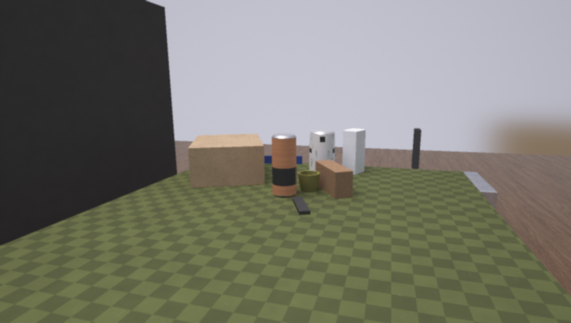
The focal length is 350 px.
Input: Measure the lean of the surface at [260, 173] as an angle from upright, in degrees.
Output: About 0 degrees.
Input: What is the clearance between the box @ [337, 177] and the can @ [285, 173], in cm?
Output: About 6.8 cm.
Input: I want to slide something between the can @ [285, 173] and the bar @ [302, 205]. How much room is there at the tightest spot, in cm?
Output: About 1.9 cm.
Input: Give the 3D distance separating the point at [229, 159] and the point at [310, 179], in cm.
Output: About 20.3 cm.
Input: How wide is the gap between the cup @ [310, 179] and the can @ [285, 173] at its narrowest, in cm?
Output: About 1.4 cm.
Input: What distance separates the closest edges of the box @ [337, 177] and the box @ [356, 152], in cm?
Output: About 10.7 cm.
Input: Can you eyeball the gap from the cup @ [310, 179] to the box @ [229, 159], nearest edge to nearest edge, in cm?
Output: About 9.2 cm.
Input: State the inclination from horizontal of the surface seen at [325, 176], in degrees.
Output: About 90 degrees.
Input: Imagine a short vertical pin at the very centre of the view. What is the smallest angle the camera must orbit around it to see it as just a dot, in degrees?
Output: About 78 degrees.
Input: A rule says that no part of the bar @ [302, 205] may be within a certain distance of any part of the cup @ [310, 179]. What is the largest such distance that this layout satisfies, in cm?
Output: About 5.3 cm.
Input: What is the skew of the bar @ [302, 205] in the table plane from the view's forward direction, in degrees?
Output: About 7 degrees.
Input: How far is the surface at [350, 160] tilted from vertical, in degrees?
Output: About 0 degrees.
